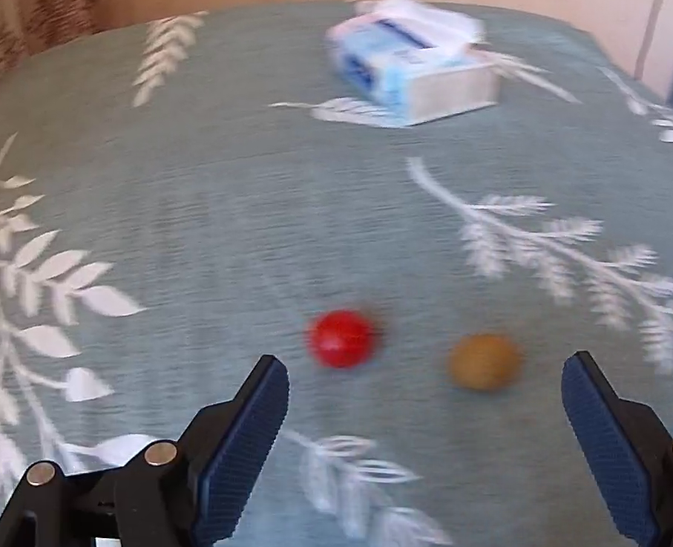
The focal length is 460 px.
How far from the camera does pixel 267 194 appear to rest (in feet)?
0.924

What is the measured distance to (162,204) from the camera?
27.8 centimetres

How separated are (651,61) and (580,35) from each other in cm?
106.8

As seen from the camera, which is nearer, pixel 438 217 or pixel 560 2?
pixel 438 217

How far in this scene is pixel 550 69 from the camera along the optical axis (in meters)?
0.407

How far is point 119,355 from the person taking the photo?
210 millimetres

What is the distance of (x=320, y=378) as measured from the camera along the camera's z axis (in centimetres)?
20.2

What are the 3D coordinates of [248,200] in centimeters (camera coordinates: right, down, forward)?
(-5.5, -4.4, 27.9)

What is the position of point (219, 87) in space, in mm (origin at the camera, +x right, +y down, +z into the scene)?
(-110, -161, 375)

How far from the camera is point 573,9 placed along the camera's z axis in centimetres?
101.3

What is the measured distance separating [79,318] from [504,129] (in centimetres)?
32.2

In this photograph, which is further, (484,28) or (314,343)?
(484,28)

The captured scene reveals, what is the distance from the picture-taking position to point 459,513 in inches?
6.19

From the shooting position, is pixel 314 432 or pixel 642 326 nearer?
pixel 314 432

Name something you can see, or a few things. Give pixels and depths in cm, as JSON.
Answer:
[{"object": "brown kiwi-like fruit", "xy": [484, 361], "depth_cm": 18.1}, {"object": "small red fruit", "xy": [343, 337], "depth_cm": 19.3}, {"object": "tissue box", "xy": [412, 66], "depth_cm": 30.2}, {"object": "green leaf-patterned tablecloth", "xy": [208, 211], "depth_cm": 27.4}]

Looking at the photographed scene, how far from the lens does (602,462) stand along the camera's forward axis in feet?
0.256

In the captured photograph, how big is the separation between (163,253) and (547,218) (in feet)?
0.766

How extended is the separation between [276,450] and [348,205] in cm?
15.2
